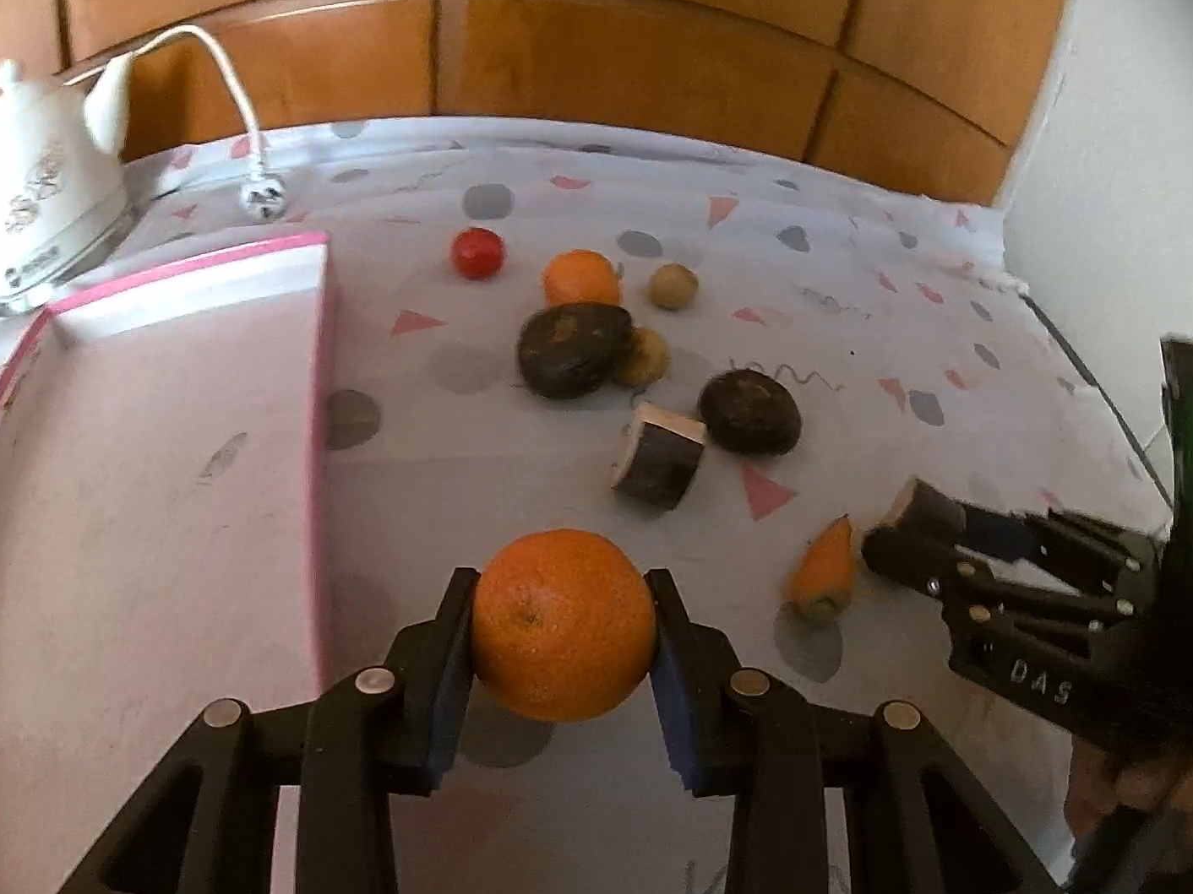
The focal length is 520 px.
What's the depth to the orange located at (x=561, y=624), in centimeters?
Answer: 9.2
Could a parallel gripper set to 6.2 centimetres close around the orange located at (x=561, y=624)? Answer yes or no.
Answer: Yes.
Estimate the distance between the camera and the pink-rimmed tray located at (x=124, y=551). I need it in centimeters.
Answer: 13.3
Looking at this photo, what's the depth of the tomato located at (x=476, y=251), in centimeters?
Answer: 24.8
